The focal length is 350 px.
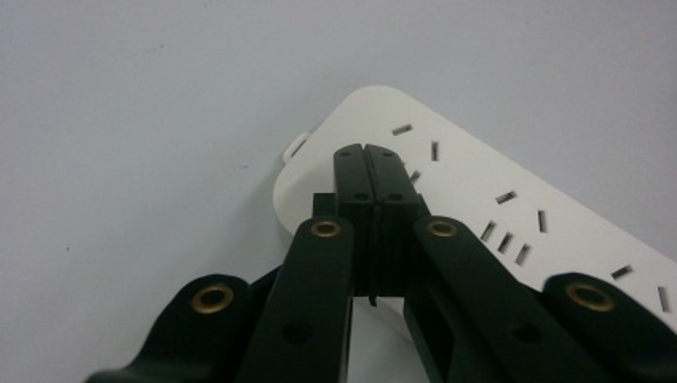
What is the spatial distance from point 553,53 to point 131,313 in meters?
0.227

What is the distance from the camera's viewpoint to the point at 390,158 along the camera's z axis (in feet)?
0.318

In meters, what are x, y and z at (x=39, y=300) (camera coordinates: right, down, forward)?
(-0.109, 0.040, 0.125)

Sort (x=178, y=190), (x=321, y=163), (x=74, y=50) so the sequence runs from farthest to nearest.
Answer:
(x=74, y=50) > (x=178, y=190) > (x=321, y=163)

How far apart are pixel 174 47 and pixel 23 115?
0.071 m

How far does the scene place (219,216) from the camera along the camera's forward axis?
139 millimetres

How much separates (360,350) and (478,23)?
17.3 centimetres

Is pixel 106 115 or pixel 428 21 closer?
pixel 106 115

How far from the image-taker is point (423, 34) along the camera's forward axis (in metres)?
0.179

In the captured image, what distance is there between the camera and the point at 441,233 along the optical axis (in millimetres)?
75

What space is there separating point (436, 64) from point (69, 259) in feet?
0.592

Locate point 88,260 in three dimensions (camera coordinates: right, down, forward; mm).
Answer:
(-95, 26, 130)

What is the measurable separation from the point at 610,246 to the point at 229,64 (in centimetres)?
17.0

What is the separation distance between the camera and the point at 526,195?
0.117m

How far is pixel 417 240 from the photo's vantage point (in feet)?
0.240

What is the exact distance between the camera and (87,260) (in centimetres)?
13.0

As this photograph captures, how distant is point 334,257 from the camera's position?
67 millimetres

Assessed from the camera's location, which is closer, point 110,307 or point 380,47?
point 110,307

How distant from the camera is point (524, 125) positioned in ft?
0.535

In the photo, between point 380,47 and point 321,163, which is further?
point 380,47

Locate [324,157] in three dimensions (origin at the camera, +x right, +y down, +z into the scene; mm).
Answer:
(-5, -12, 117)

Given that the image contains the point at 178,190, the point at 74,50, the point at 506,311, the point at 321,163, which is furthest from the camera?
the point at 74,50
